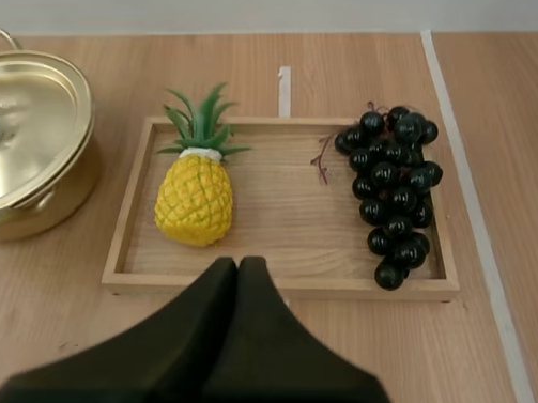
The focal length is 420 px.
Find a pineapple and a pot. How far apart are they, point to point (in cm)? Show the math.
Pineapple: at (194, 205), depth ~ 29.2 cm
Pot: at (20, 157), depth ~ 30.9 cm
Gap across the image ~ 13.9 cm
Depth gap = 30.9 - 29.2 = 1.7 cm
Distance = sqrt(gap across the image**2 + depth gap**2) = sqrt(13.9**2 + 1.7**2) = 14.0 cm
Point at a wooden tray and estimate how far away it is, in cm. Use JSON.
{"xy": [296, 221], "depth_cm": 34.5}
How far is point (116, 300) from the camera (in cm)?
32.0
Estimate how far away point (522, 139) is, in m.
0.40
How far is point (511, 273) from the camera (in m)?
0.33
